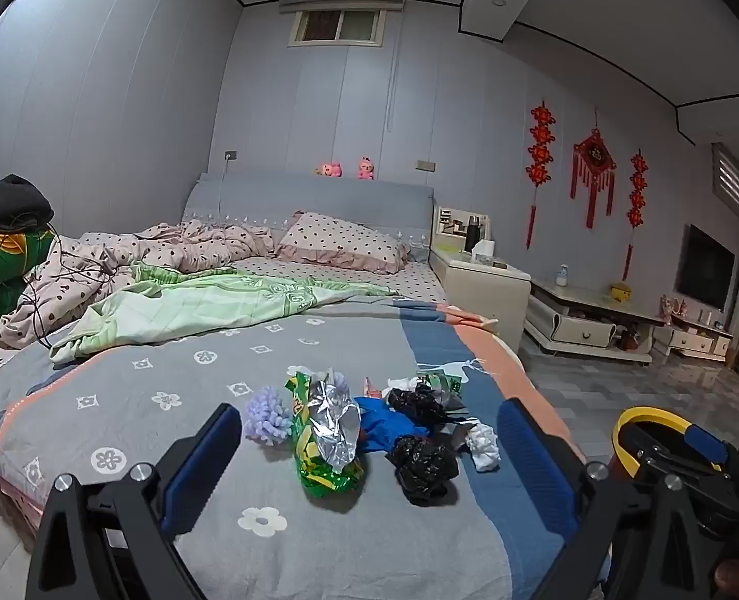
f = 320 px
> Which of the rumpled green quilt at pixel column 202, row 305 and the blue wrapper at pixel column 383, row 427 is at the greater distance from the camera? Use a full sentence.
Depth comparison of the rumpled green quilt at pixel column 202, row 305 and the blue wrapper at pixel column 383, row 427: the farther is the rumpled green quilt.
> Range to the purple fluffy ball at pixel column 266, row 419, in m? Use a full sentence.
Along the camera's viewing axis, the purple fluffy ball at pixel column 266, row 419 is 0.32 m out.
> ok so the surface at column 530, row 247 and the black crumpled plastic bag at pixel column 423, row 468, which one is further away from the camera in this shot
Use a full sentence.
Depth comparison of the surface at column 530, row 247 and the black crumpled plastic bag at pixel column 423, row 468: the farther is the surface at column 530, row 247.
